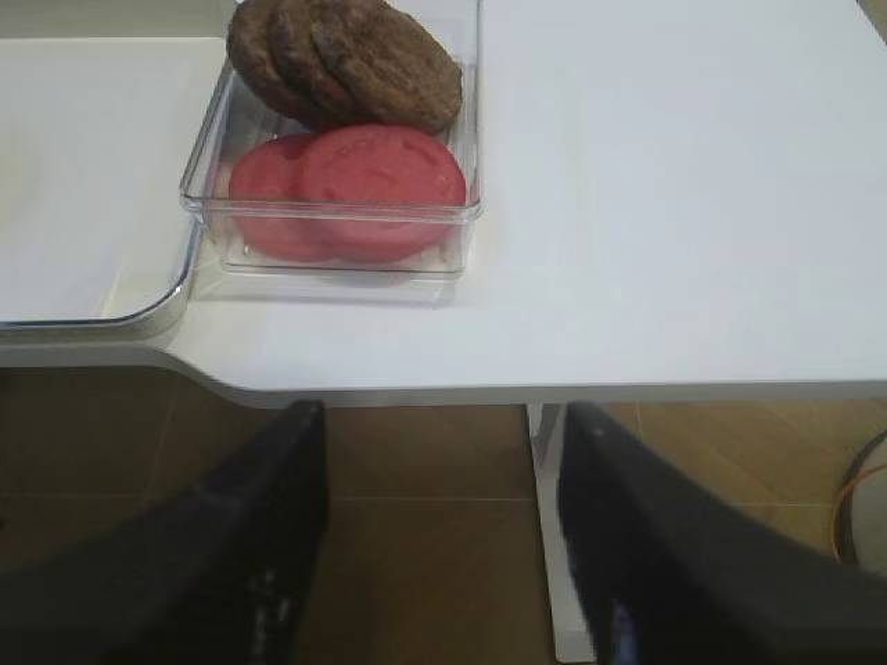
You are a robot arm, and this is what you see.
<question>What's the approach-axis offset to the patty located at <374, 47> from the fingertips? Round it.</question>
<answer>12in in the pointing direction.</answer>
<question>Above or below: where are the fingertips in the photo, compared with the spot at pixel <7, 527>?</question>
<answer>In the photo, the fingertips are above the spot at pixel <7, 527>.</answer>
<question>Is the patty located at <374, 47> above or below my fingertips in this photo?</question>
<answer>In the photo, the patty located at <374, 47> is above the fingertips.</answer>
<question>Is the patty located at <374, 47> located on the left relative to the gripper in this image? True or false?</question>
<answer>true</answer>
